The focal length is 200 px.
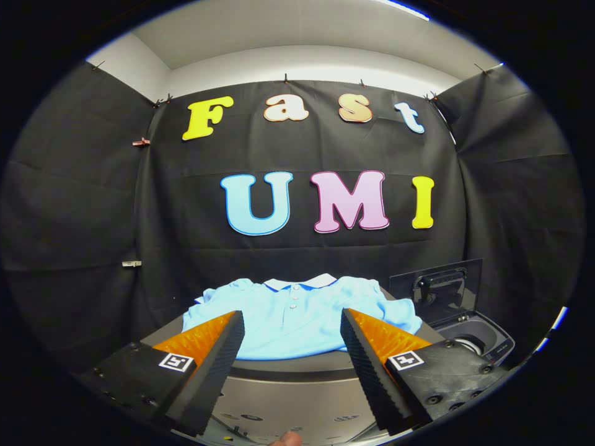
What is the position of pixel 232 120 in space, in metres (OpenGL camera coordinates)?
(-0.336, 0.625, -0.906)

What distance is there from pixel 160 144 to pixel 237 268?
918mm

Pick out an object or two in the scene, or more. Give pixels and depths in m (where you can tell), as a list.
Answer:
- lid (439, 288): 0.450 m
- light blue polo shirt (295, 312): 0.276 m
- small dark washing machine (478, 341)
- round table (289, 365): 0.163 m

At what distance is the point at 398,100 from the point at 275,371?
1459 millimetres

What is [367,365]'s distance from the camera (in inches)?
2.86

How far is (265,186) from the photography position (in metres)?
0.914

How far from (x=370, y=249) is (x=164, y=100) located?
163.1 centimetres

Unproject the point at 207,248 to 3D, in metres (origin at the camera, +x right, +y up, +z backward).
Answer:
(-0.431, -0.139, -0.906)

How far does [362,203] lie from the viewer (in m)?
0.923

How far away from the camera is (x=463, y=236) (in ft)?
2.962

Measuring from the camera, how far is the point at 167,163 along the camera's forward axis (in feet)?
2.891

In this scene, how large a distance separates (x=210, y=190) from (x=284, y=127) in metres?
0.514

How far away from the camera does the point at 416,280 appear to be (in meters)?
0.456

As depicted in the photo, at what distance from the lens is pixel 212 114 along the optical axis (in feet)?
2.940

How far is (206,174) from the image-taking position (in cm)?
89.8
